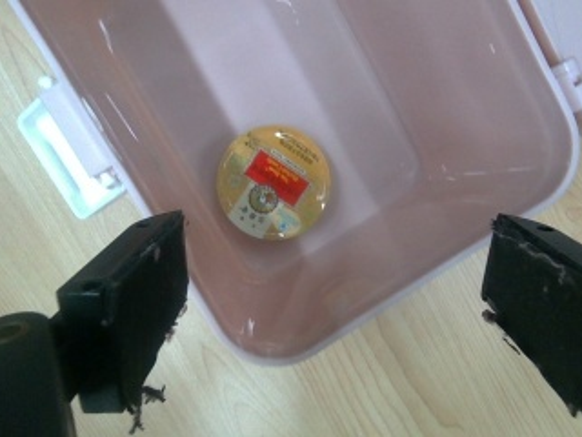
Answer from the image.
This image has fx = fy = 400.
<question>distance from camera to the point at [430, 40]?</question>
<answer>19.5 centimeters</answer>
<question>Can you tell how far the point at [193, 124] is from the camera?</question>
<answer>25.4 centimeters</answer>
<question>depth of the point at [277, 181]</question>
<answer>24.2 centimeters</answer>
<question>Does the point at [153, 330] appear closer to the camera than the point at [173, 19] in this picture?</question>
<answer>Yes</answer>
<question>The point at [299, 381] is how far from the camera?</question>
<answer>27.6 centimeters</answer>
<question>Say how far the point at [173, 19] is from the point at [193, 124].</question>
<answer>6.7 centimeters</answer>
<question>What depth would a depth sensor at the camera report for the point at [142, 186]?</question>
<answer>14.1 centimeters</answer>
